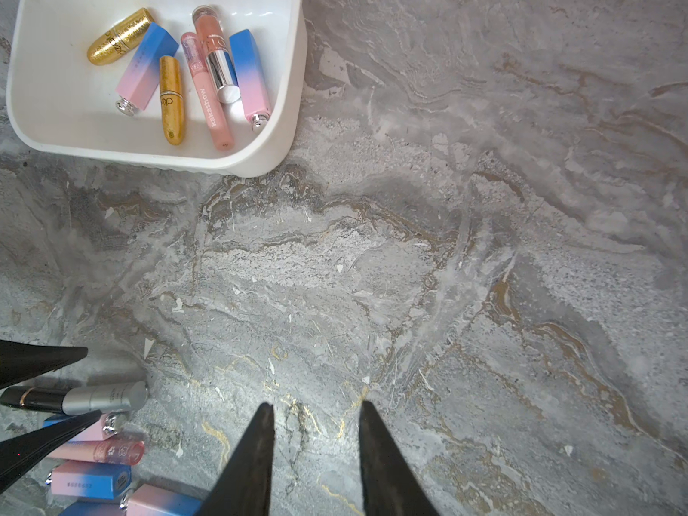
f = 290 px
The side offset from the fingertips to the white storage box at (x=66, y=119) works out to 238 mm to the left.
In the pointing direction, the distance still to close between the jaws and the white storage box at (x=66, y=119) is 230 mm.
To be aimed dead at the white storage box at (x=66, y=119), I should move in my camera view up.
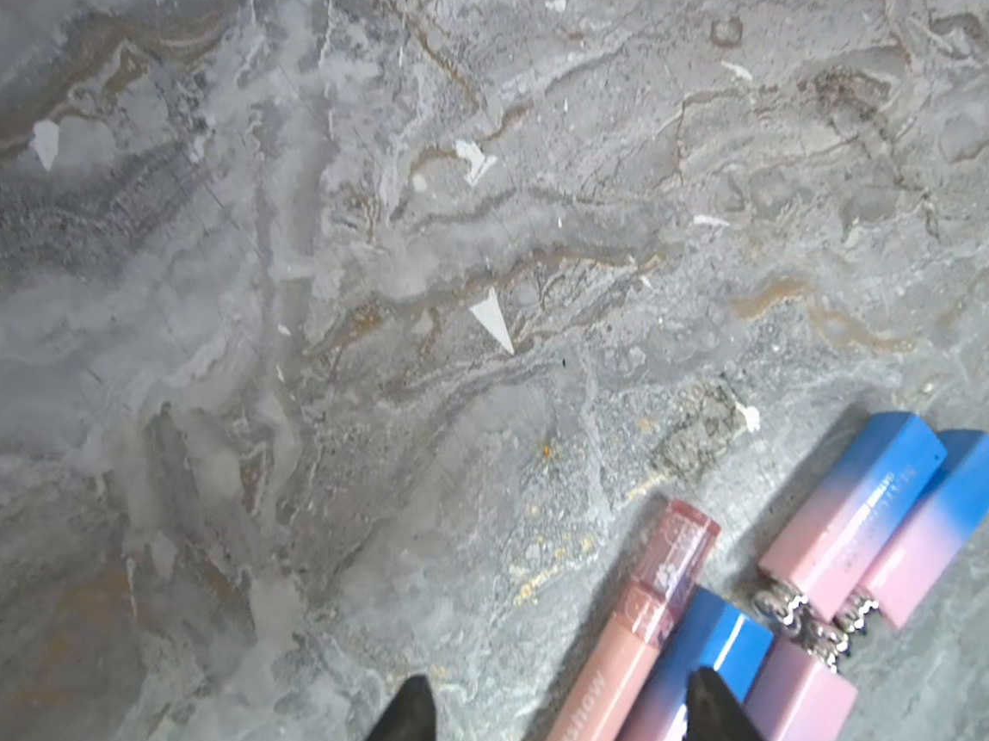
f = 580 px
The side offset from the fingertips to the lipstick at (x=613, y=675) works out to 15 mm to the right.
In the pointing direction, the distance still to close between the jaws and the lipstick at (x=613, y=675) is 48 mm.
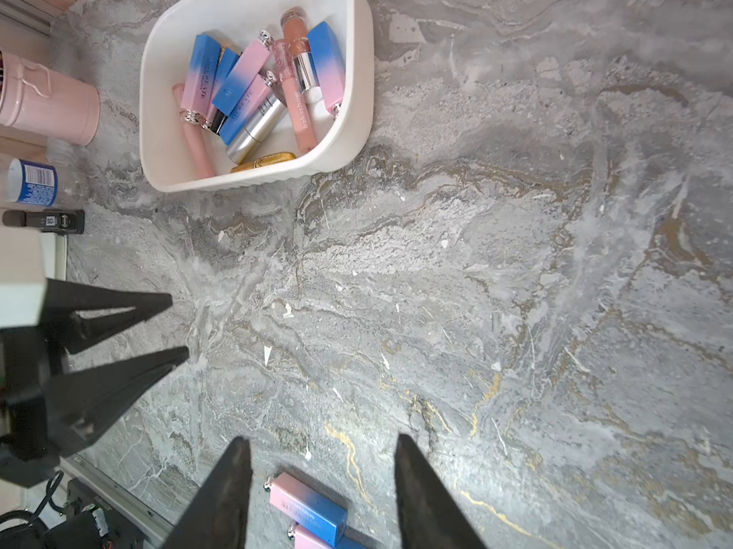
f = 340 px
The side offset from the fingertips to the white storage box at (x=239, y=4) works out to 84 mm to the left.
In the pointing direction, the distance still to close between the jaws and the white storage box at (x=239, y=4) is 331 mm.
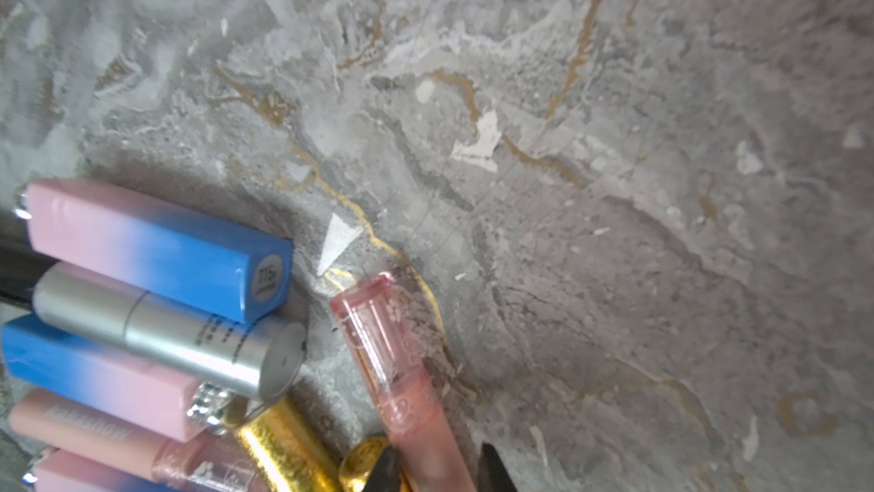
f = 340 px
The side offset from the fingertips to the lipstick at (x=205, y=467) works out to 82 mm to the left.
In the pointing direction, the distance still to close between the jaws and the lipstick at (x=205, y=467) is 13 mm.
